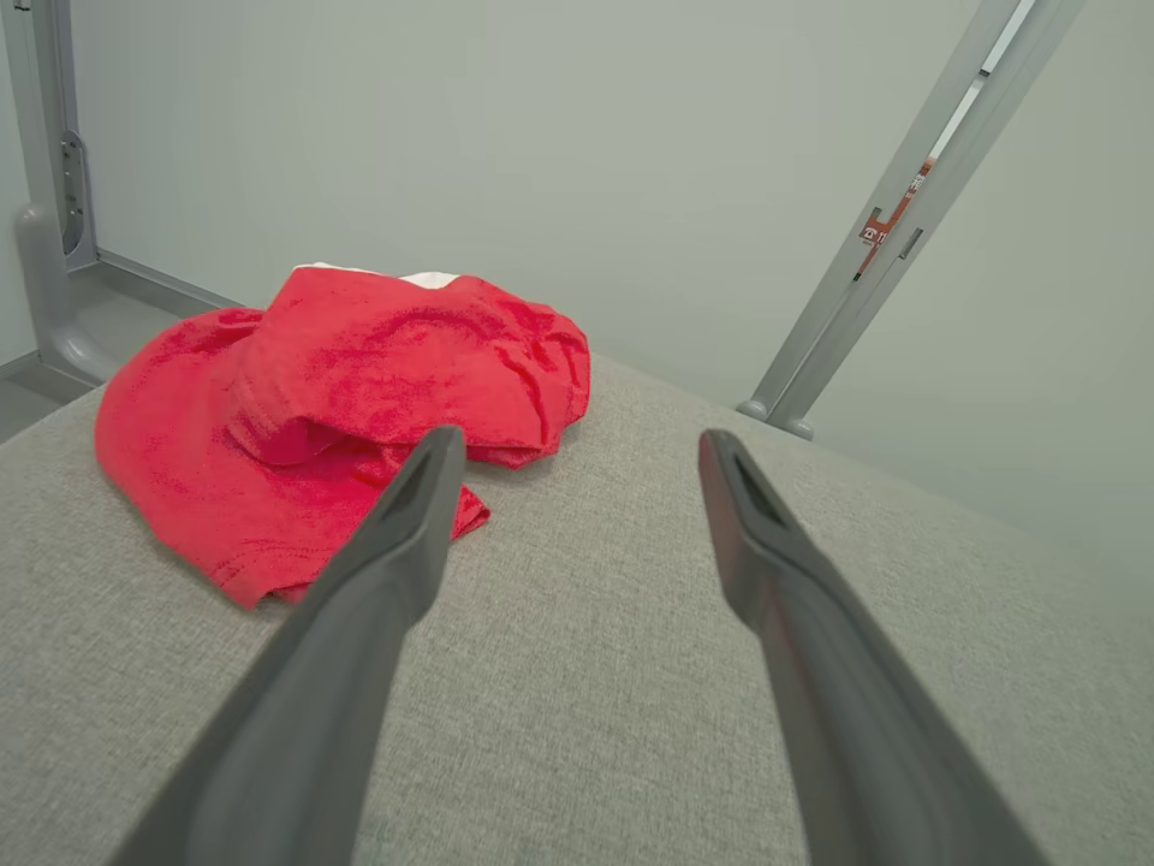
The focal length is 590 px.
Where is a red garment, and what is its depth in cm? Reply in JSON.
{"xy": [271, 410], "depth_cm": 23.9}
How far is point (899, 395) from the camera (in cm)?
71.1
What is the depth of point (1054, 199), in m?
0.571
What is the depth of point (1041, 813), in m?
0.235
